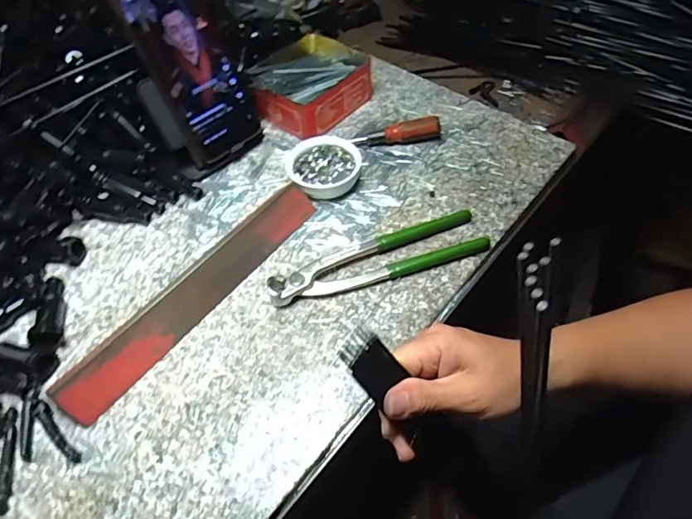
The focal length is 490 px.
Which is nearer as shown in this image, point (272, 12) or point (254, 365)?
point (254, 365)

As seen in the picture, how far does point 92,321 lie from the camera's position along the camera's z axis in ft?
1.39

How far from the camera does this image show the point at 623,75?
1.891 ft

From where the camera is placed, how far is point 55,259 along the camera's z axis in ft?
1.51

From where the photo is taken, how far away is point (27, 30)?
0.53 meters

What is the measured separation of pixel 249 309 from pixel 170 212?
0.15 m

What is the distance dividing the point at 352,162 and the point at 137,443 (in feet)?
1.01

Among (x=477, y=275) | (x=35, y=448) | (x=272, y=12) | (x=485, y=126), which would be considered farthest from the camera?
(x=272, y=12)

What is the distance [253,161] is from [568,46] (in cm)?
42.8

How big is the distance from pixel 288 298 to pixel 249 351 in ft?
0.18

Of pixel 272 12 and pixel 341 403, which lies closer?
pixel 341 403

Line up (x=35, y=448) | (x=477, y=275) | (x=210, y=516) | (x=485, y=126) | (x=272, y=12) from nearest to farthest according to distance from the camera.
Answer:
1. (x=210, y=516)
2. (x=35, y=448)
3. (x=477, y=275)
4. (x=485, y=126)
5. (x=272, y=12)

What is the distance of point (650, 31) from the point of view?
57.1 centimetres

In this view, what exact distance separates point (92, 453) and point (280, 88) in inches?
15.36

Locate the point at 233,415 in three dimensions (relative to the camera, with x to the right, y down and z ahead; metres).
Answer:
(-0.082, 0.115, 0.363)

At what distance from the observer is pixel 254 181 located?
20.32 inches

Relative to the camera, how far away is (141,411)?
1.216ft

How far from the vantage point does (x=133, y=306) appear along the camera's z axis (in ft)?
1.41

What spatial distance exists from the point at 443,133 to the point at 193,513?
17.20 inches

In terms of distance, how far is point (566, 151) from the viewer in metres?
0.52

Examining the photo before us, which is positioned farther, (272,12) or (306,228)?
(272,12)

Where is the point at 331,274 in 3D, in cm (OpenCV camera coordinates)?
(-1.2, 1.4, 43.3)

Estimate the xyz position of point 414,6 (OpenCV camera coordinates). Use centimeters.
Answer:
(10.1, -36.9, 70.2)
